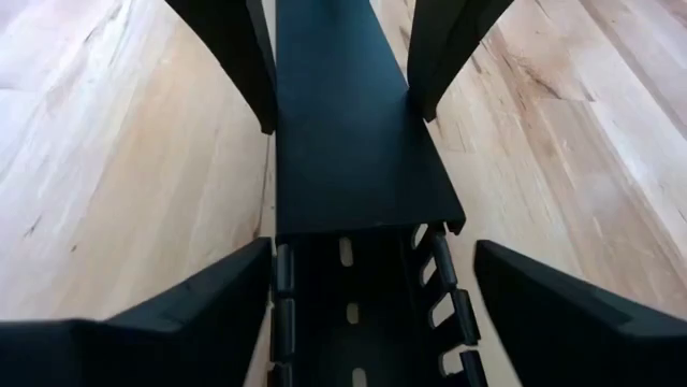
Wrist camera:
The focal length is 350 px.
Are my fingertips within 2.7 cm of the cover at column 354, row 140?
no

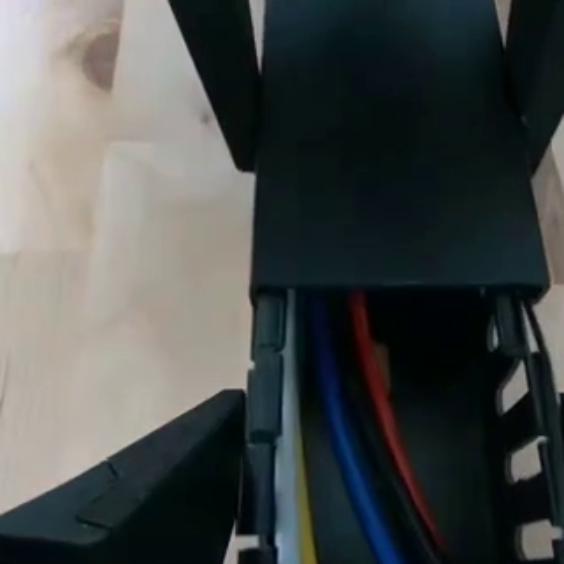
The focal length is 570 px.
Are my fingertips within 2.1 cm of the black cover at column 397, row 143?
no

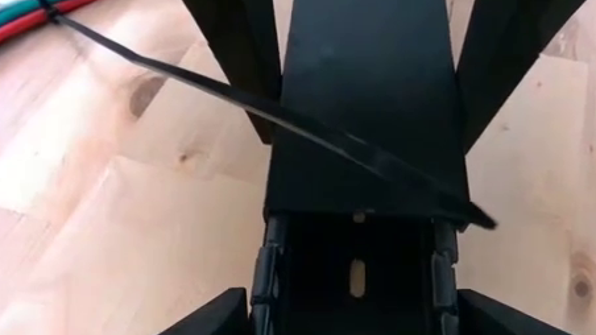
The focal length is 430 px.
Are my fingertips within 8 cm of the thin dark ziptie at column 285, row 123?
yes

